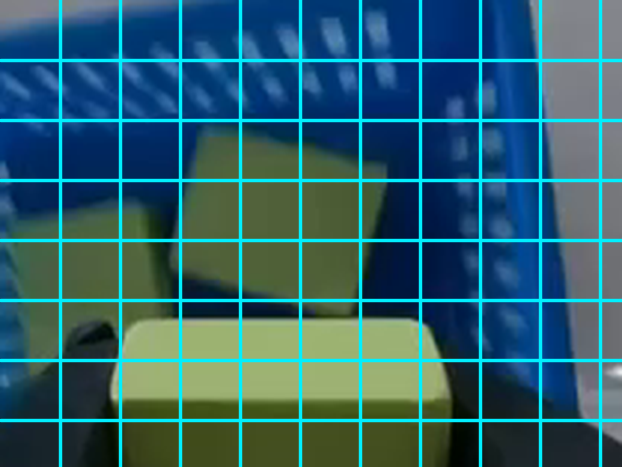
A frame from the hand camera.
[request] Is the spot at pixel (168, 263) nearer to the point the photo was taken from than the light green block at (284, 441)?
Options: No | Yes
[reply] No
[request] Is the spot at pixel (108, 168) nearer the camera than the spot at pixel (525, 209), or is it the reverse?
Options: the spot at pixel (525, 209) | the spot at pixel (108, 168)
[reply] the spot at pixel (525, 209)
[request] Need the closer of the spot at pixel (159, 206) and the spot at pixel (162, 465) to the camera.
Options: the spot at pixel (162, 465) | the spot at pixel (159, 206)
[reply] the spot at pixel (162, 465)
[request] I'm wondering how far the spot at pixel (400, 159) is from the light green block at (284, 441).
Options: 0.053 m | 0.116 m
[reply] 0.116 m
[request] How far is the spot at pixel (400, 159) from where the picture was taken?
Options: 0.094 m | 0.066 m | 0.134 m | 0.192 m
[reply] 0.192 m
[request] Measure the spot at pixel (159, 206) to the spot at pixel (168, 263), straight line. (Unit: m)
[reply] 0.015 m
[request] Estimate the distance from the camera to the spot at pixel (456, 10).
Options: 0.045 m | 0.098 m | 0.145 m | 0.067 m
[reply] 0.145 m
